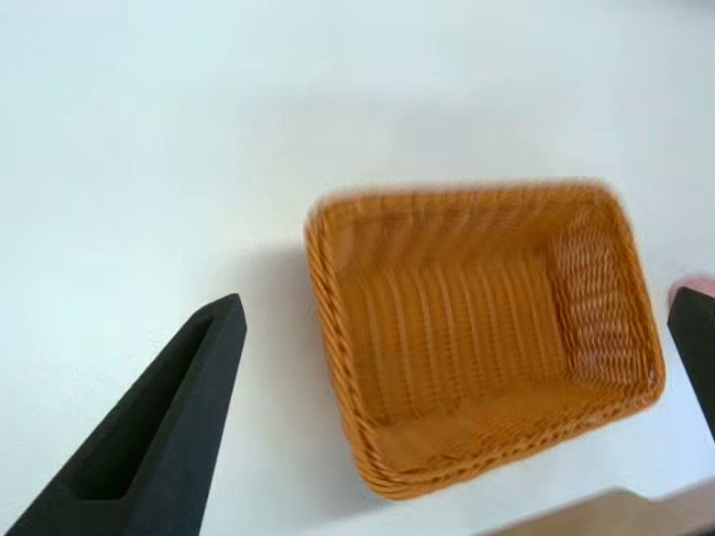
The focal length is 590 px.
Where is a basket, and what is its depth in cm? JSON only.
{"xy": [597, 274], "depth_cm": 51.9}
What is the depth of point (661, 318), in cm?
64.7
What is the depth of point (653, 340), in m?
0.49
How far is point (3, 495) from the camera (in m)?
0.34
